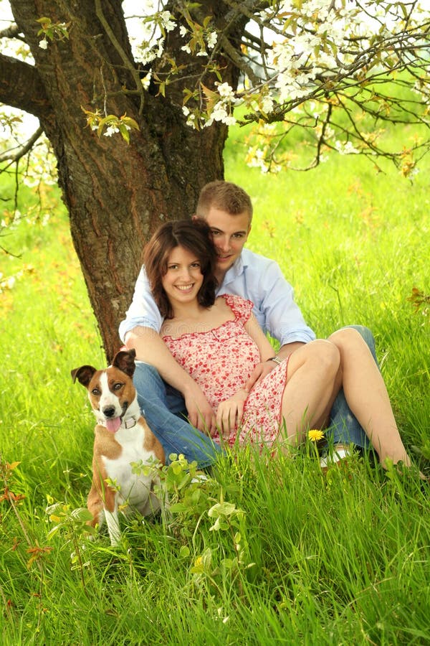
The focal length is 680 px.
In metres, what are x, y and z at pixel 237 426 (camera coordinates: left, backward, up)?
(-0.11, -3.22, -0.49)

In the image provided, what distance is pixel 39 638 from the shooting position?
225 centimetres

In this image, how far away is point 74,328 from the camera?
6.92 metres

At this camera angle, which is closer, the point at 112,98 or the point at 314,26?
the point at 314,26

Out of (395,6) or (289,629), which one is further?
(395,6)

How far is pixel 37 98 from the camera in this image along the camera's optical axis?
3793 mm

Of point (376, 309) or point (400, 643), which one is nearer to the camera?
point (400, 643)

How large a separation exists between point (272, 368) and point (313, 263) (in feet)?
10.8

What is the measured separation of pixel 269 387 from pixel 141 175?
1.50 meters

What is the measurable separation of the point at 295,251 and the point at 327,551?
545cm

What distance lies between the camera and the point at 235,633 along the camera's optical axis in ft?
6.64

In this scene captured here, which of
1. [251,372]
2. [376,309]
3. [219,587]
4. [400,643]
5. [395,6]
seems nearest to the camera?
[400,643]

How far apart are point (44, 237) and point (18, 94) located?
855 cm

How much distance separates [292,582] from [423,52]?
2603 millimetres

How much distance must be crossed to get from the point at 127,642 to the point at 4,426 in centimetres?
246

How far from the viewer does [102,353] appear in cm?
505

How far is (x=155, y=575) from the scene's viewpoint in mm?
2520

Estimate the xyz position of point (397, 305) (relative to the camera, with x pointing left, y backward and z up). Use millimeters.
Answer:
(-1290, -4832, 124)

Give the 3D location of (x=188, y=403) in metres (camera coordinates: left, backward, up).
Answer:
(0.13, -3.27, -0.38)

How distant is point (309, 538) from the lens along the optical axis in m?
2.39

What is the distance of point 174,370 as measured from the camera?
3.34 m

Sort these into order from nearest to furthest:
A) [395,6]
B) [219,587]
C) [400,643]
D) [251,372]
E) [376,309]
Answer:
[400,643] < [219,587] < [395,6] < [251,372] < [376,309]

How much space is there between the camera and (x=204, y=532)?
2541 millimetres
